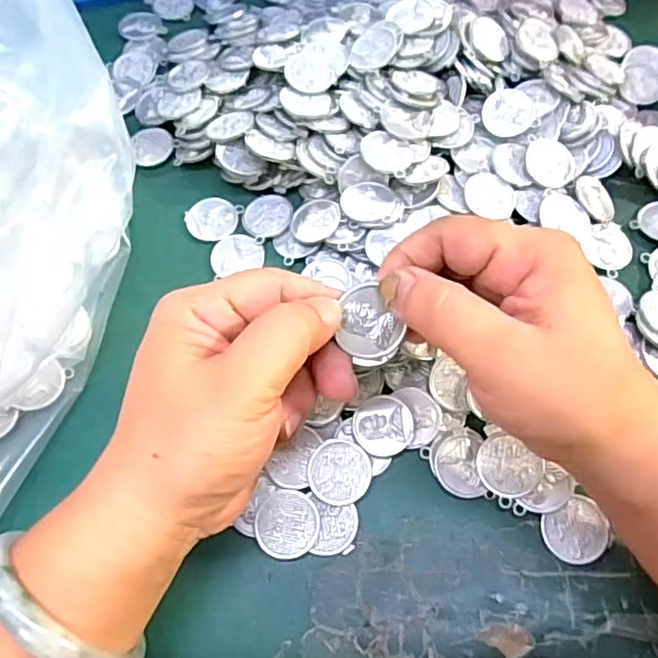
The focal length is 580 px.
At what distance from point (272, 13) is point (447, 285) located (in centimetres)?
29.3

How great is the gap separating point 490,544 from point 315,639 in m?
0.088

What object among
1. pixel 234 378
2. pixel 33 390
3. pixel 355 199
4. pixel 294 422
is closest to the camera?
pixel 234 378

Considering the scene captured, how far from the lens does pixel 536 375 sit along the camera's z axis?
186 millimetres

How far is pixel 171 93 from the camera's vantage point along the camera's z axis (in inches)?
14.40

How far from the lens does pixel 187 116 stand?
35.6cm

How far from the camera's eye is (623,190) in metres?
0.344

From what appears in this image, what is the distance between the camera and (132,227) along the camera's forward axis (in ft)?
1.119

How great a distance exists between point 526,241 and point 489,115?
6.94 inches

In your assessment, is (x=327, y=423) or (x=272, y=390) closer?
(x=272, y=390)

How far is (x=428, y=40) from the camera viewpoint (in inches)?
13.83

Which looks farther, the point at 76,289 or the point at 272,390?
the point at 76,289

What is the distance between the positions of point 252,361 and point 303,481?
106 millimetres

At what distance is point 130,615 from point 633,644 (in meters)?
0.207

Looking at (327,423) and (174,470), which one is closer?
(174,470)

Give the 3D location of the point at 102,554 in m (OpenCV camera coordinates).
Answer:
(-0.073, 0.072, 0.187)

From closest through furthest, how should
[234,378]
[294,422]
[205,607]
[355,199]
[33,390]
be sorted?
1. [234,378]
2. [294,422]
3. [205,607]
4. [33,390]
5. [355,199]

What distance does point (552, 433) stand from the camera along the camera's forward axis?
0.196 metres

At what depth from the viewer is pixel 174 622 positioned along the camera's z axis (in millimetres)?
253

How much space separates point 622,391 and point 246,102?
27.0cm

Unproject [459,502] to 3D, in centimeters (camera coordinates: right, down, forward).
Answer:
(6.1, 8.1, 27.3)

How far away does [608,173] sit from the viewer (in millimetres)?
345

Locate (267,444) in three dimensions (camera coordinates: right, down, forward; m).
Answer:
(-0.021, 0.039, 0.197)
